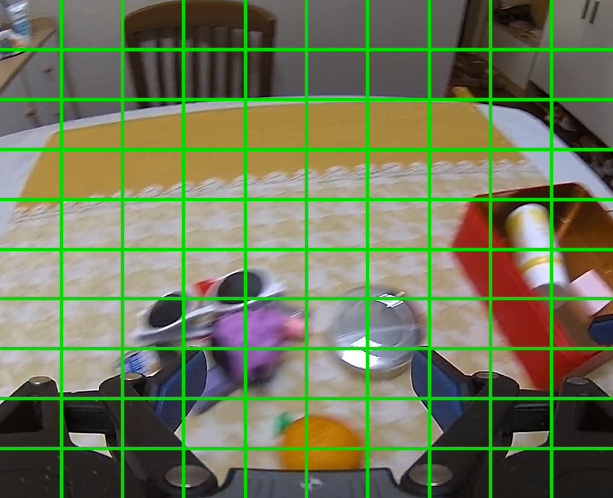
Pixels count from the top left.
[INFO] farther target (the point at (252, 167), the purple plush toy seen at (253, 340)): the point at (252, 167)
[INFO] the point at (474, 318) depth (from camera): 33.6 cm
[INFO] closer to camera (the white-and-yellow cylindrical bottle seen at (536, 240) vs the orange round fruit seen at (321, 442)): the orange round fruit
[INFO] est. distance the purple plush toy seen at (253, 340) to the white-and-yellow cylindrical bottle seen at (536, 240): 26.1 cm
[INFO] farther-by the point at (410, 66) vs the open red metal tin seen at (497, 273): 94.9 cm
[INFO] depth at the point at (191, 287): 34.0 cm
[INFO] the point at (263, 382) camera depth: 29.0 cm
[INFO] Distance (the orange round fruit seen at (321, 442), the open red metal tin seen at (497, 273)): 20.3 cm
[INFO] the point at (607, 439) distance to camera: 5.5 cm
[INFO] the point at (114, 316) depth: 31.7 cm
